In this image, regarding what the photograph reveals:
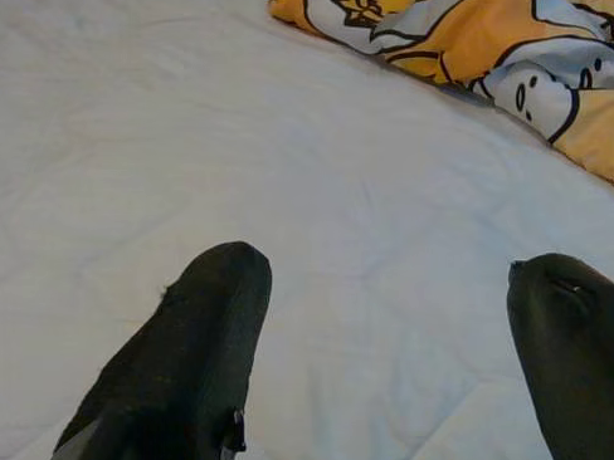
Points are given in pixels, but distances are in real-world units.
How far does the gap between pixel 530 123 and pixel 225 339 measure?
0.43 metres

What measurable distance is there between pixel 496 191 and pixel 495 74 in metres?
0.13

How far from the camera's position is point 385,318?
31.8 centimetres

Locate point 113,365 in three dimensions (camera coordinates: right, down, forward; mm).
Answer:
(-27, 19, 74)

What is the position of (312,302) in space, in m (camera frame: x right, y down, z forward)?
(0.004, 0.046, 0.329)

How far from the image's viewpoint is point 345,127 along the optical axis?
0.47m

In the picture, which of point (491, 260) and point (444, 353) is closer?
point (444, 353)

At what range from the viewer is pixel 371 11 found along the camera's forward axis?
553 mm

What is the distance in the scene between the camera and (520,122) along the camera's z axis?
456 millimetres

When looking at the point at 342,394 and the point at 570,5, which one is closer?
the point at 342,394

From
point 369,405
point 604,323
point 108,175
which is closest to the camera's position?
point 604,323

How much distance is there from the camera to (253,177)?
422mm

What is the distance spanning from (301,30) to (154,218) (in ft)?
1.13

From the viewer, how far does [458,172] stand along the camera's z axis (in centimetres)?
41.1

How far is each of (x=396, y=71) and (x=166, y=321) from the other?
0.51 meters

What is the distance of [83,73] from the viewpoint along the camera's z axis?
1.865 feet

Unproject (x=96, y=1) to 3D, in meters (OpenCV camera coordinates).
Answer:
(-0.284, -0.309, 0.730)

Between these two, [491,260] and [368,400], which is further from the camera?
[491,260]

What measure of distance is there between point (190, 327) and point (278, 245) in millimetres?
293

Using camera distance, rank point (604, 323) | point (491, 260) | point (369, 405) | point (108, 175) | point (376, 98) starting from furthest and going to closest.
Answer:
point (376, 98), point (108, 175), point (491, 260), point (369, 405), point (604, 323)

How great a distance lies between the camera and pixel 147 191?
16.35 inches

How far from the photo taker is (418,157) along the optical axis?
0.43m

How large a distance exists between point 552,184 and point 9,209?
41.4 centimetres
